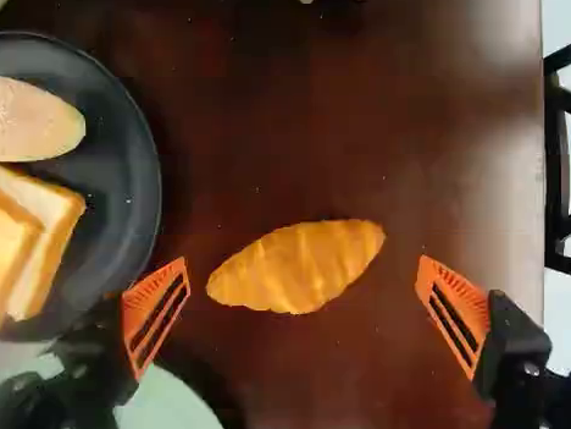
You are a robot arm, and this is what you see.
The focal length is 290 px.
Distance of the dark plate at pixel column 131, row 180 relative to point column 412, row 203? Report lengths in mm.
231 mm.

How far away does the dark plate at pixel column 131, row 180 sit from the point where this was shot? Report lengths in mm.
243 mm.

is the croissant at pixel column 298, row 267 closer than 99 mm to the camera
No.

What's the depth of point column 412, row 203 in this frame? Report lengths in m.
0.235 m.

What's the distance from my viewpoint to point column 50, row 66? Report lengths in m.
0.238 m.

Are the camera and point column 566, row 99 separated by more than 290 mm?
Yes.

